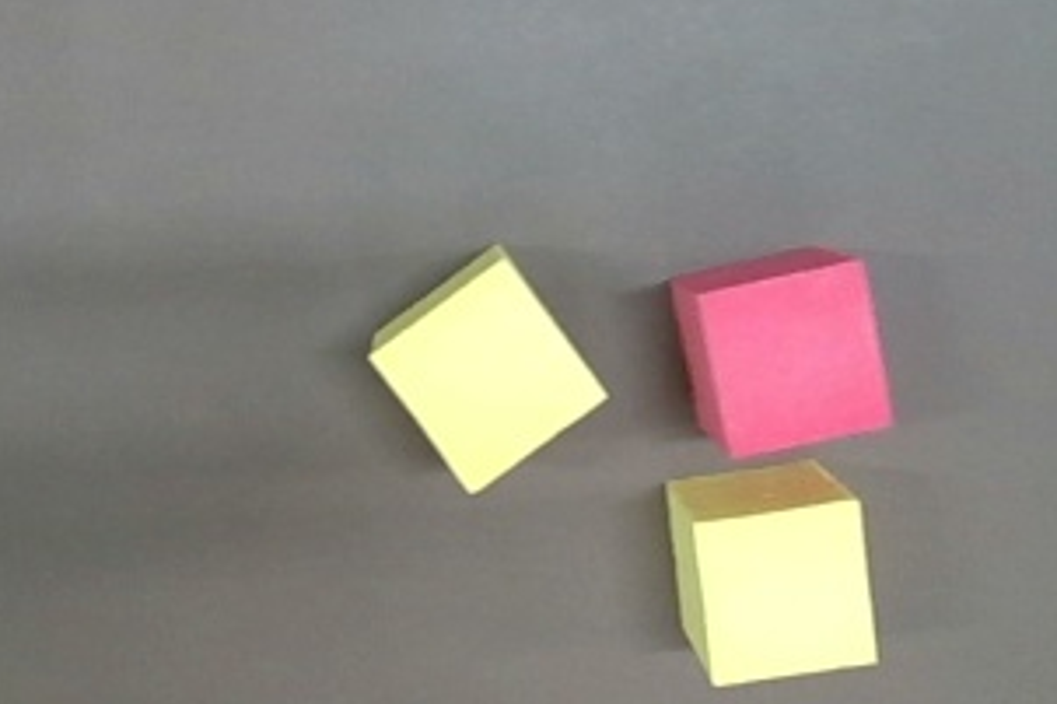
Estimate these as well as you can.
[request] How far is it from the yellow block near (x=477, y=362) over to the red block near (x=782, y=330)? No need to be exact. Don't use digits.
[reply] one hundred seven millimetres
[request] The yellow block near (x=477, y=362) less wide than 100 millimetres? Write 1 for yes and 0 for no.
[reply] 1
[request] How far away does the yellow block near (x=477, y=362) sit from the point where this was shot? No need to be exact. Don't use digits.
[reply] four hundred seventy-four millimetres
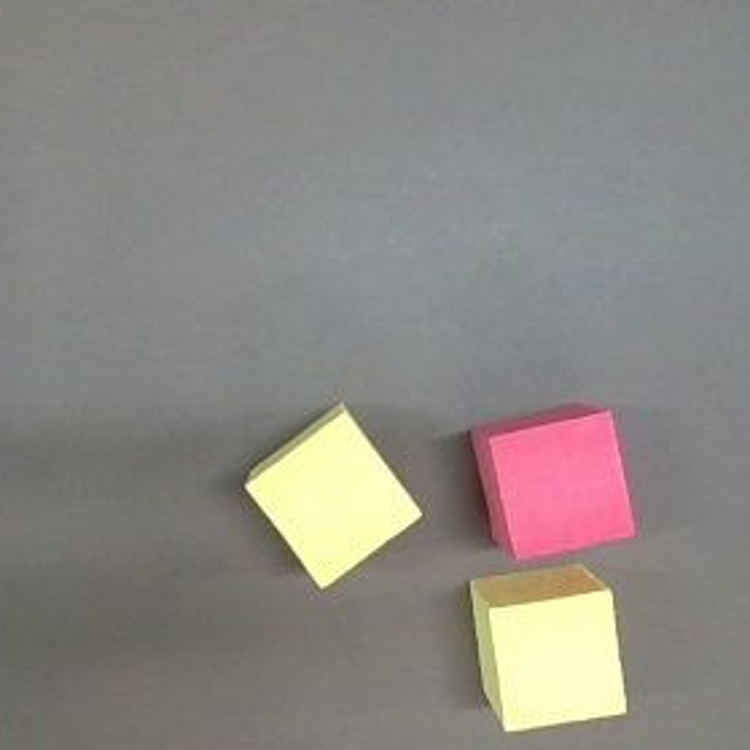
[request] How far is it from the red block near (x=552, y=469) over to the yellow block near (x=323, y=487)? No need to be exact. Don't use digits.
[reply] one hundred eight millimetres
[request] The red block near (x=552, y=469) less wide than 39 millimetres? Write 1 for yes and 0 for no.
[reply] 0
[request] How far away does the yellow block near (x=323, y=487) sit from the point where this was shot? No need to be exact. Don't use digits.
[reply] four hundred eighty-nine millimetres
